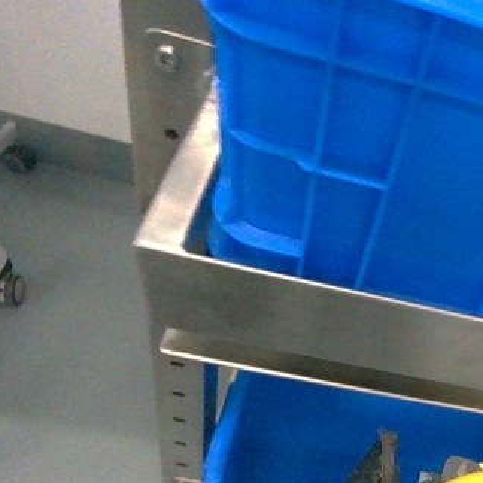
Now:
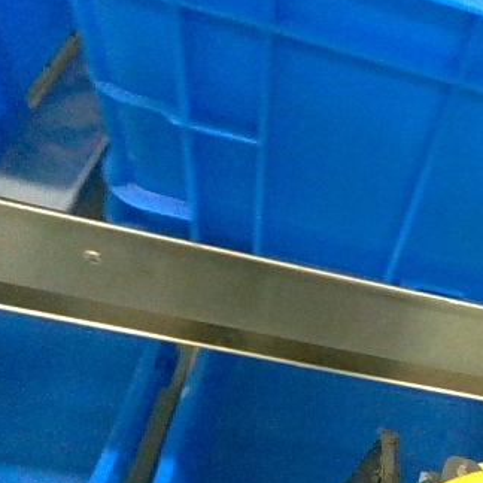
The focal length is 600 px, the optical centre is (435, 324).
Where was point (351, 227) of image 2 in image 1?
[458, 264]
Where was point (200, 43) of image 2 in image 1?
[343, 97]
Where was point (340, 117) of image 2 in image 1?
[468, 164]
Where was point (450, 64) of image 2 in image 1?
out of view
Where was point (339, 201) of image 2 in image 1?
[451, 241]
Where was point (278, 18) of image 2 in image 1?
[425, 75]
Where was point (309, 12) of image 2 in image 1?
[457, 70]
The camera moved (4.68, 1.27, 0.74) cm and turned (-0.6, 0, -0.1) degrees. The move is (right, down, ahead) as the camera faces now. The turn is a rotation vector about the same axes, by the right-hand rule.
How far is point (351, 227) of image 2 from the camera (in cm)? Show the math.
Same point in image 1: (458, 264)
Lens distortion: small
Corrected for the turn = (458, 264) rotated by (0.6, 0, 0.1) degrees = (458, 258)
Parallax in x = 458 − 351 = 107 px
Pixels from centre = 458 − 435 = 23 px
Depth = (focal length × move right − pixels from centre × move ahead) ÷ parallax = (600 × 4.68 − 23 × 0.74) ÷ 107 = (2808 − 17.02) ÷ 107 = 2790.98 ÷ 107 = 26.1 cm
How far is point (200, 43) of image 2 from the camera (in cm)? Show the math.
Same point in image 1: (343, 97)
Lens distortion: small
Corrected for the turn = (343, 97) rotated by (0.6, 0, 0.1) degrees = (343, 90)
Parallax in x = 343 − 200 = 143 px
Pixels from centre = 343 − 435 = -92 px
Depth = (focal length × move right − pixels from centre × move ahead) ÷ parallax = (600 × 4.68 − (-92) × 0.74) ÷ 143 = (2808 − (-68.08)) ÷ 143 = 2876.08 ÷ 143 = 20.1 cm
